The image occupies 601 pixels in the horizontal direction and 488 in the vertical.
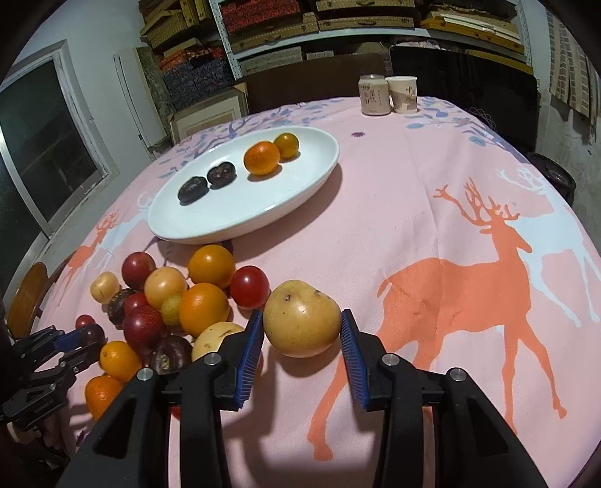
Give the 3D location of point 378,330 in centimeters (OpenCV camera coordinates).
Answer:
(4.6, 5.1, 12.7)

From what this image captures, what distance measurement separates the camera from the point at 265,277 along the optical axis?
6.30 inches

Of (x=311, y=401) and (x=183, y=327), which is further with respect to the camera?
(x=183, y=327)

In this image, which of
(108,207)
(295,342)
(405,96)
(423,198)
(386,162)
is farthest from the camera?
(108,207)

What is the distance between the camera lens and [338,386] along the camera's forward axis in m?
0.110

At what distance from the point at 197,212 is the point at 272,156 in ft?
0.382

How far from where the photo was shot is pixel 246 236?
8.79 inches

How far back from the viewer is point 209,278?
0.536 ft

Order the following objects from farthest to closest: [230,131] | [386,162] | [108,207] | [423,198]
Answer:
1. [108,207]
2. [230,131]
3. [386,162]
4. [423,198]

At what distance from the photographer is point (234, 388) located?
0.210ft

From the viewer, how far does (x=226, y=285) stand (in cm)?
17.3

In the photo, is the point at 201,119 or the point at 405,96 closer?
the point at 405,96

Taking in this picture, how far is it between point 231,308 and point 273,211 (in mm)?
84

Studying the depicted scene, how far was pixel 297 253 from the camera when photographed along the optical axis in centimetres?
19.3

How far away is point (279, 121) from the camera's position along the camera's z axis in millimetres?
512

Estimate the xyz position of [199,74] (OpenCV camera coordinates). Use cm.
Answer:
(-70.1, -119.5, 119.8)

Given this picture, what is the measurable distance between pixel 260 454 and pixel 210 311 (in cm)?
9.6

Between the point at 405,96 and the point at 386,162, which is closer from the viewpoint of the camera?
the point at 386,162

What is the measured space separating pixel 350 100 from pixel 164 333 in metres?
0.656

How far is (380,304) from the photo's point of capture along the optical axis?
0.139 meters

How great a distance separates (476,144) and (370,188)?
21.3 cm

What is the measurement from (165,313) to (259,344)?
98 millimetres

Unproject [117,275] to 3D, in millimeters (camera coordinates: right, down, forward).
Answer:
(-244, 38, 237)
